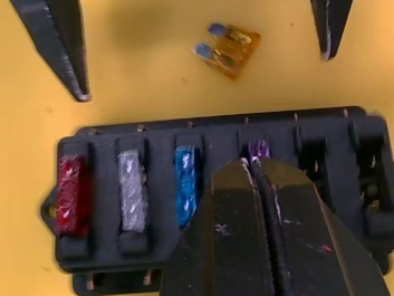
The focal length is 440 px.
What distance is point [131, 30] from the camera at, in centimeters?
15.3 centimeters
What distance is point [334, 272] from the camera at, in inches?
2.5 inches
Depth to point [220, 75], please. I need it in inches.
5.7 inches
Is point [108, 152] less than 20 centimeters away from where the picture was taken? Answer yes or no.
Yes
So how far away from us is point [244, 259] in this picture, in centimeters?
6.4 centimeters
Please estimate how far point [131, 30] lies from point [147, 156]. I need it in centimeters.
5.5 centimeters
